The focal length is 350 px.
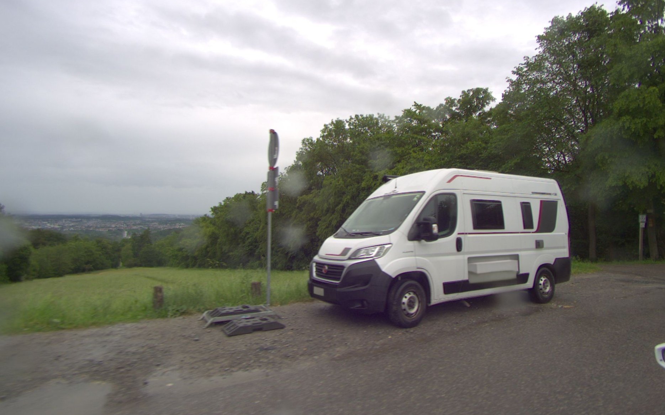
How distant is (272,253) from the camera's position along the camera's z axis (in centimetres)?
6293

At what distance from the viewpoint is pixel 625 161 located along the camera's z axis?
19.2 metres

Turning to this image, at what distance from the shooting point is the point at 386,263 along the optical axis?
196 inches

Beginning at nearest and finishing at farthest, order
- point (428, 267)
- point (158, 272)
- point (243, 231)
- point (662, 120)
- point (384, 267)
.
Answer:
point (384, 267) < point (428, 267) < point (662, 120) < point (158, 272) < point (243, 231)

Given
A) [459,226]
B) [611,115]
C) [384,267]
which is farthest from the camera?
[611,115]

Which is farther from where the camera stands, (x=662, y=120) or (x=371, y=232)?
(x=662, y=120)

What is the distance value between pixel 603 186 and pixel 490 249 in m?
15.1

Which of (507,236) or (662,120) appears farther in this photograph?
(662,120)

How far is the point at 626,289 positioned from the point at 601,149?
11.9m

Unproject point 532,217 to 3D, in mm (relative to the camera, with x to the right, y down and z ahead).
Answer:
(3873, 193, 6795)

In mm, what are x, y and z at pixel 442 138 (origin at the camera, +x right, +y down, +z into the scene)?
(9322, -5582, 29621)

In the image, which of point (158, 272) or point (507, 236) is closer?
point (507, 236)

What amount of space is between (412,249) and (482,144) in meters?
24.6

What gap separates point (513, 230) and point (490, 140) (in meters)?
22.2

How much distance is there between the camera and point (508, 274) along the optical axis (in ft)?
20.3

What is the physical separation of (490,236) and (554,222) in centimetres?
208

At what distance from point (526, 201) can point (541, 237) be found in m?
0.80

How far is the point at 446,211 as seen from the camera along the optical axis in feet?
19.7

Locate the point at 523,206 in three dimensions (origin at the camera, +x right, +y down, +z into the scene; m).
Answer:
(3.68, -0.02, 6.76)

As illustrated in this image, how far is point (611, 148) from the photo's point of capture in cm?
1666

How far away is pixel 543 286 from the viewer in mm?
6780

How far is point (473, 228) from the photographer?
232 inches

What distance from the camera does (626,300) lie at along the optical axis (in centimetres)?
636
